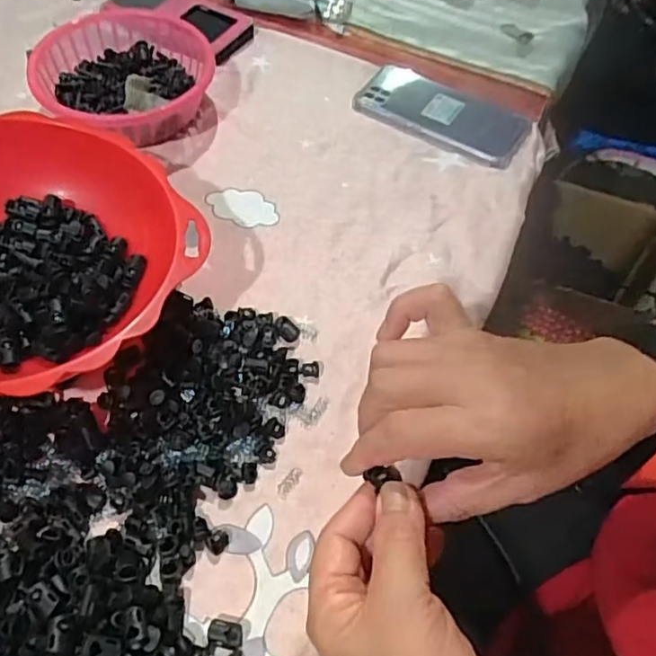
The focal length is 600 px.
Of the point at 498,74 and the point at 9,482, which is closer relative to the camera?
the point at 9,482

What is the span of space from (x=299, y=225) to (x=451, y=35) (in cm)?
38.0

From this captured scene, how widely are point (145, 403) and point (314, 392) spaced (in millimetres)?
119

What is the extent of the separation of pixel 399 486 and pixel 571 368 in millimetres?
99

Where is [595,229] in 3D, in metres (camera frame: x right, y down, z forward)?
(0.463, -0.172, 1.121)

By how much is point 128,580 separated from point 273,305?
22.3 centimetres

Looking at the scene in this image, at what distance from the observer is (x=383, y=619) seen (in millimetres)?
252

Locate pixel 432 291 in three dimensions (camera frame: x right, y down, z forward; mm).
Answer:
(52, -18, 316)

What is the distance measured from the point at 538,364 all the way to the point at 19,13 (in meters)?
0.687

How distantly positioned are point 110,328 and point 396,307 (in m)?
0.210

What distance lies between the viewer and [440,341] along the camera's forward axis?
30.5 centimetres

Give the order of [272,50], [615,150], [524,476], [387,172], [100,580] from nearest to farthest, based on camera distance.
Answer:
[524,476] → [100,580] → [387,172] → [272,50] → [615,150]

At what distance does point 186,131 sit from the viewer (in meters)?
0.563

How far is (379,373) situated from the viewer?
0.298 m

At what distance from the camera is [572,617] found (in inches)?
15.42

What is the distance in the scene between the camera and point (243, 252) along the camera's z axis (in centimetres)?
48.9

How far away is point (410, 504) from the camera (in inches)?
11.27

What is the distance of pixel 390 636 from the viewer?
24.7cm

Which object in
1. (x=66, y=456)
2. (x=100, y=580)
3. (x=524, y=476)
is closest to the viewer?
(x=524, y=476)

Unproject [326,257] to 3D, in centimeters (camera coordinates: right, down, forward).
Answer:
(-0.3, -5.8, 49.8)

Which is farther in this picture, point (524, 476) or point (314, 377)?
point (314, 377)

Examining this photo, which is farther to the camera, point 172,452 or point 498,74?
point 498,74

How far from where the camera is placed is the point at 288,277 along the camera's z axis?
0.483 meters
